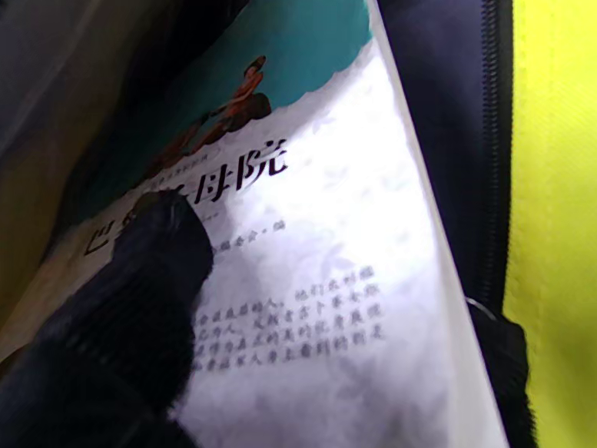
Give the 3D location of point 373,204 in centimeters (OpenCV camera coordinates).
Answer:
(1.5, -0.4, 8.6)

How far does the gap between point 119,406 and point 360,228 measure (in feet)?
0.17

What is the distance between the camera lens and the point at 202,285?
0.09 m

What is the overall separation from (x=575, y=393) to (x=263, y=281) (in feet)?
0.25

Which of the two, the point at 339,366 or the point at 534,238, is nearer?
the point at 339,366

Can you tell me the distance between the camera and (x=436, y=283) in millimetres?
72

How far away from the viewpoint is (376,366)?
68 millimetres

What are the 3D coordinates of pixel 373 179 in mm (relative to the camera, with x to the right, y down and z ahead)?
(15, -9, 90)

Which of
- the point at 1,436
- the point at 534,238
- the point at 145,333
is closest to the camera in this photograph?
the point at 1,436

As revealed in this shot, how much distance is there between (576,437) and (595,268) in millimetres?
38

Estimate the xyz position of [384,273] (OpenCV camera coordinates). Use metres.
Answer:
(0.015, 0.009, 0.077)

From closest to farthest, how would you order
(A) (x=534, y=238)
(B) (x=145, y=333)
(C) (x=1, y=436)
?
(C) (x=1, y=436), (B) (x=145, y=333), (A) (x=534, y=238)

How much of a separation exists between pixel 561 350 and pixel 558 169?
41 mm

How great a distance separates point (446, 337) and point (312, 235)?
3.3 cm

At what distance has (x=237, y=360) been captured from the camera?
79mm

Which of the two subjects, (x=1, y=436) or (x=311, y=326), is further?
(x=311, y=326)

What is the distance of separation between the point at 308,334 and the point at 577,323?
65 millimetres

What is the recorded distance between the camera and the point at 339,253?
8.3 cm

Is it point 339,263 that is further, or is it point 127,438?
point 339,263

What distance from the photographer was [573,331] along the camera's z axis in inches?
3.97

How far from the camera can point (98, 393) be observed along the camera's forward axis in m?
0.06

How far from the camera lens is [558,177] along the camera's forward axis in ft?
0.34

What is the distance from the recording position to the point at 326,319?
0.248ft
